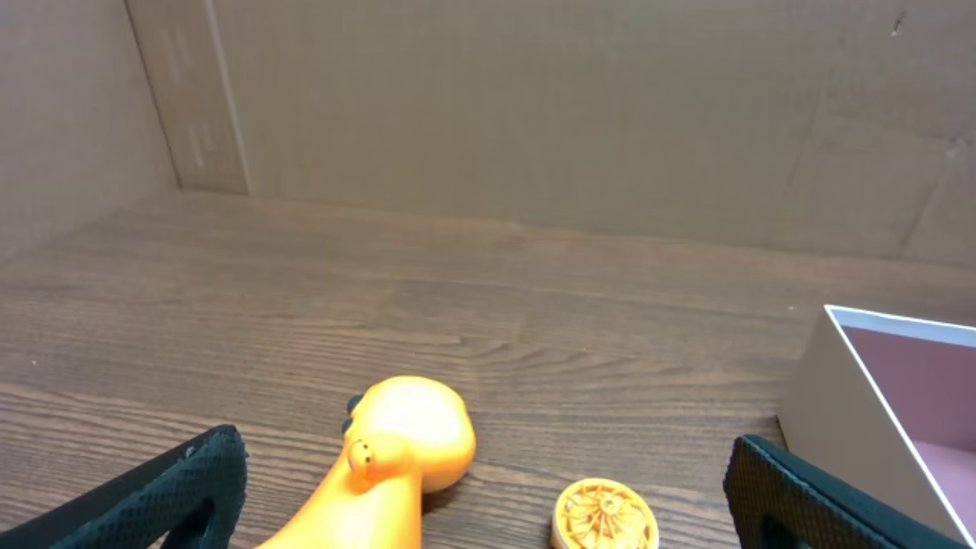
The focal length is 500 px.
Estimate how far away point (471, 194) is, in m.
0.61
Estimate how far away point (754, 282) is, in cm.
51.2
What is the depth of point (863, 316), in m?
0.29
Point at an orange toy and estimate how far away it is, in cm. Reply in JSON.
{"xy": [407, 449], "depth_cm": 23.2}
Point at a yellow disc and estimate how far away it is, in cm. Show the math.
Location: (601, 513)
Opposite edges: (554, 513), (651, 513)
Apparent size = 651 − 554 = 97 px
Actual size ≈ 5.0 cm
Distance = focal length × actual size ÷ apparent size = 500 × 5.0 ÷ 97 = 25.8 cm
